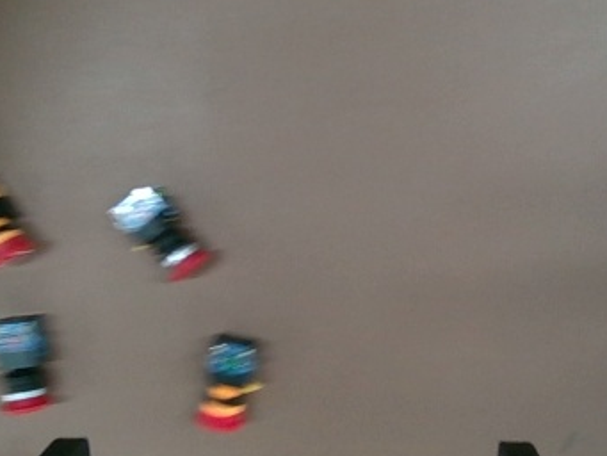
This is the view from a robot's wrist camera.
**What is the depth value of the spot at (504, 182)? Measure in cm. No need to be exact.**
57cm

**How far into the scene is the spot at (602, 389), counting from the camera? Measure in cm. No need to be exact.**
59cm

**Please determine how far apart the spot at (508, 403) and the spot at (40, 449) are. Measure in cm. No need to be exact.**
41cm

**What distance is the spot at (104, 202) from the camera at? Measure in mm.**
587mm

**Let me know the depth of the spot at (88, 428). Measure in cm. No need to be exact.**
61cm

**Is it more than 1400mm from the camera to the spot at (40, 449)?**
No

